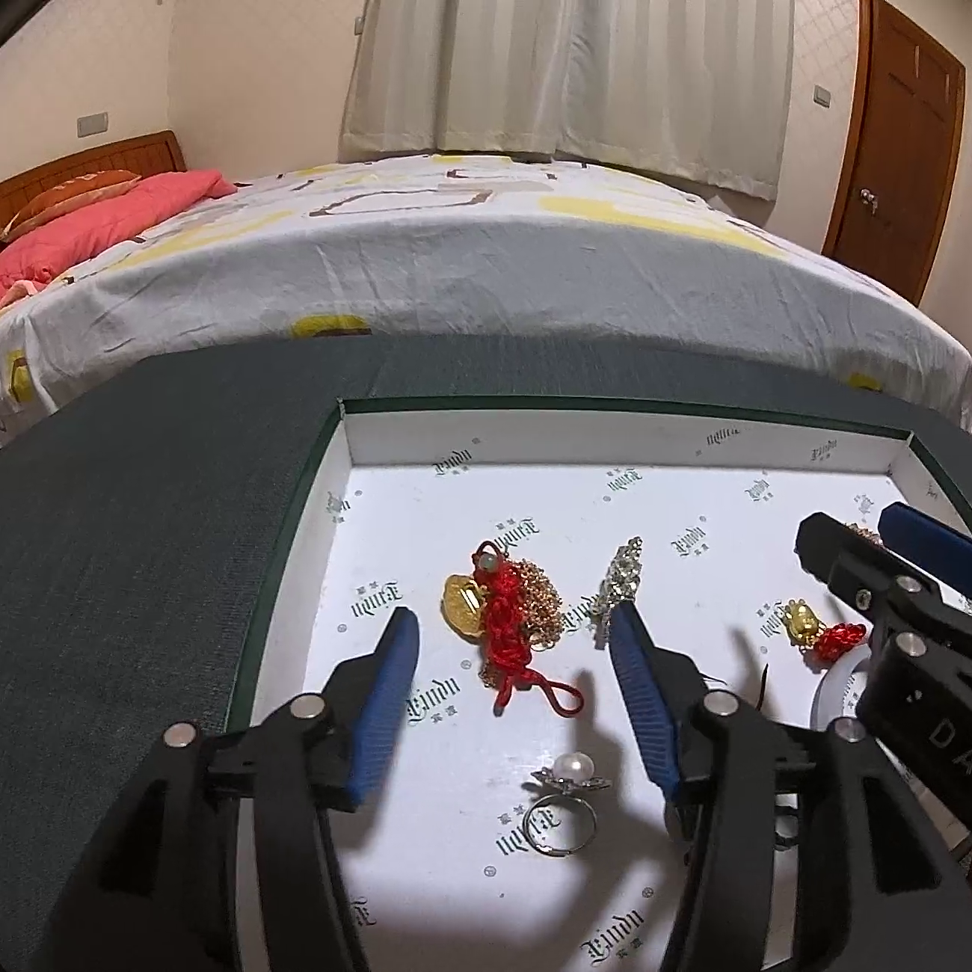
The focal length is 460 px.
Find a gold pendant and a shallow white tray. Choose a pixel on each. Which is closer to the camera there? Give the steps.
Gold pendant: at (465, 595), depth ≈ 14.7 cm
Shallow white tray: at (448, 889), depth ≈ 8.7 cm
Depths: 8.7 < 14.7
Closer to the camera: shallow white tray
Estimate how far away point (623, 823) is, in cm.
10.2
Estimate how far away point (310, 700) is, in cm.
7.6
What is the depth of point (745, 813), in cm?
4.9
